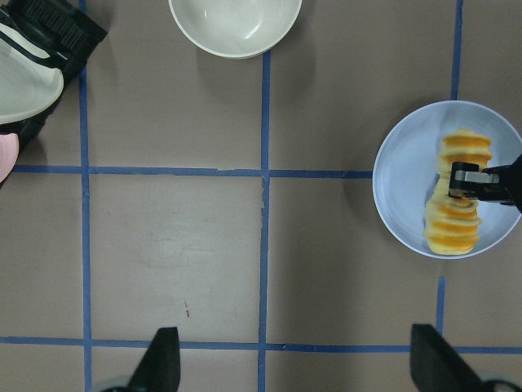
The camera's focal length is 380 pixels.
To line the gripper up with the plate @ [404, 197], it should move 0.172 m right and 0.019 m up.
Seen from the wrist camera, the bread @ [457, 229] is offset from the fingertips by 0.223 m right.
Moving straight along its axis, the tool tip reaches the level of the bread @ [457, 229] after 0.305 m.
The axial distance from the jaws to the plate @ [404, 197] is 0.346 m.
